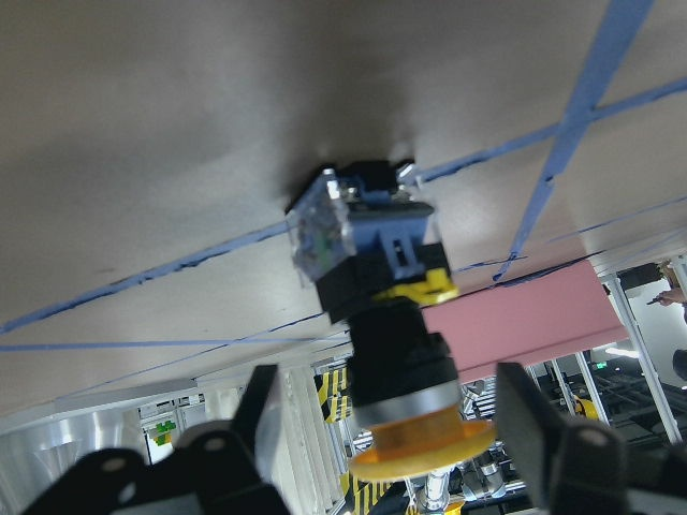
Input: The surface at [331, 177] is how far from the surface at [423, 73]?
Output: approx 3.9 centimeters
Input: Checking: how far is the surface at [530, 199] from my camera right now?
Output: 22.5 centimeters or so.
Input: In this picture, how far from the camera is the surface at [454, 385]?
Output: Estimated at 13.0 centimeters.
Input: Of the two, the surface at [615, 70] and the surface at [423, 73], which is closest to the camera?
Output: The surface at [423, 73] is in front.
